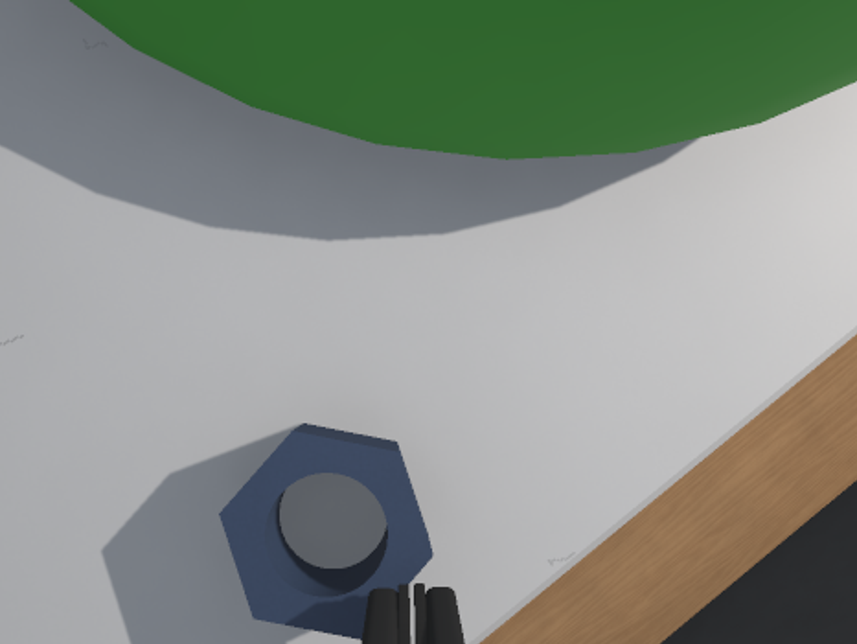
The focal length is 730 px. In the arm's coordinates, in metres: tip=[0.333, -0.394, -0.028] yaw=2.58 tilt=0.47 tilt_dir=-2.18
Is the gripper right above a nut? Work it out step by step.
Nut: at (308, 584)
Going straight down, the gripper lands at: (408, 585)
Gap right in the picture ≈ -0.018 m
Gap up in the picture ≈ 0.004 m
Picture right, in the arm's axes = (cos(yaw), sin(yaw)) = (cos(2.58), sin(2.58)) = (-0.846, 0.533)
Picture up, in the arm's axes = (-sin(yaw), cos(yaw)) = (-0.533, -0.846)
Move = gap right · picture right + gap up · picture up = -0.018 · (-0.846, 0.533) + 0.004 · (-0.533, -0.846) = (0.013, -0.013) m
Target = tip + move = (0.333, -0.394) + (0.013, -0.013) = (0.346, -0.407) m
Distance to move = √(0.013² + (-0.013)²) = 0.018 m
Lined up (within 0.02 m)? 0.018 < 0.02, so yes
